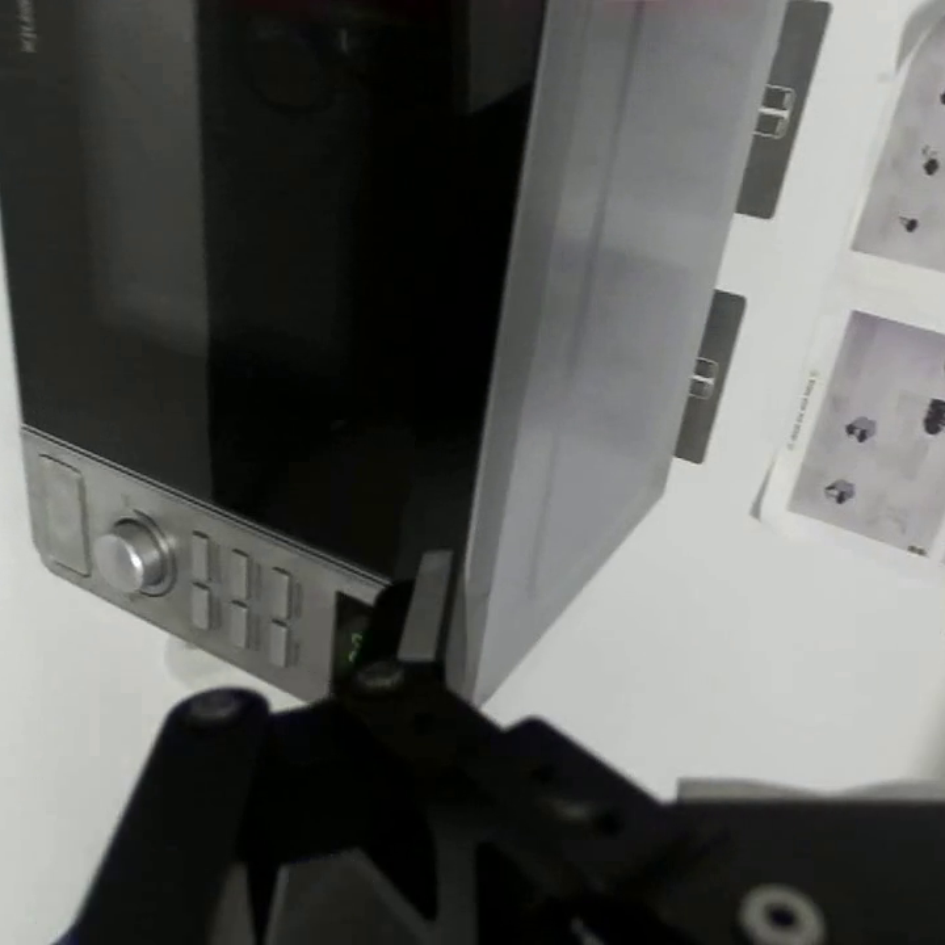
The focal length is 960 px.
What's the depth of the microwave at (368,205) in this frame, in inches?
12.4 in
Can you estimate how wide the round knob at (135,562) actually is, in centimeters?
3.3 cm
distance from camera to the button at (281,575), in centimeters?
39.1 cm
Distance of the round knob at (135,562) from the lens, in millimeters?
416 mm
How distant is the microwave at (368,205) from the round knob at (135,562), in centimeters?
20.1 cm
